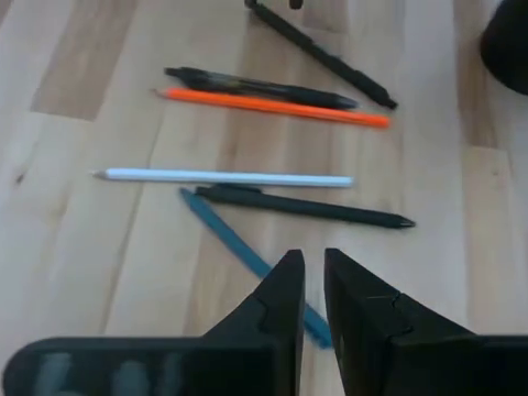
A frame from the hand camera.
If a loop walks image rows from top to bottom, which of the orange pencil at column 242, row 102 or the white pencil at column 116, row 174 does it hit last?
The white pencil.
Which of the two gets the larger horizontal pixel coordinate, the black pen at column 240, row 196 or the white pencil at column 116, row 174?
The black pen.
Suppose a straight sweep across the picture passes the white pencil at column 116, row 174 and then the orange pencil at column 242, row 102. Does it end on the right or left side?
Right.
